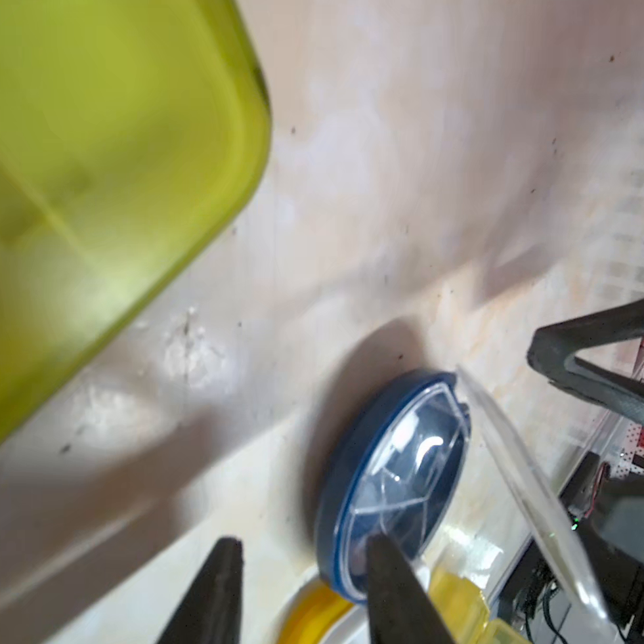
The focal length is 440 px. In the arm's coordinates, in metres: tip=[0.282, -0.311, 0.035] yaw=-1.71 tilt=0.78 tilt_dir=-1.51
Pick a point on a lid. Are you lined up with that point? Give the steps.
Lid: pixel (393, 471)
Spot straight below the gripper: (236, 502)
Offset right in the picture ≈ 0.049 m
Offset up in the picture ≈ -0.009 m (as if seen from straight overhead; perspective puts the point's pixel above the landing spot)
Picture right, in the arm's axes = (cos(yaw), sin(yaw)) = (cos(-1.71), sin(-1.71)) = (-0.139, -0.990)
Picture up, in the arm's axes = (-sin(yaw), cos(yaw)) = (0.990, -0.139)
Move = offset right * picture right + offset up * picture up = 0.049 * (-0.139, -0.990) + (-0.009) * (0.990, -0.139) = (-0.016, -0.047) m
New position = tip + move = (0.282, -0.311) + (-0.016, -0.047) = (0.266, -0.358) m
Distance to move = sqrt((-0.016)^2 + (-0.047)^2) = 0.050 m
Lined up (within 0.02 m)? 0.050 >= 0.02, so no
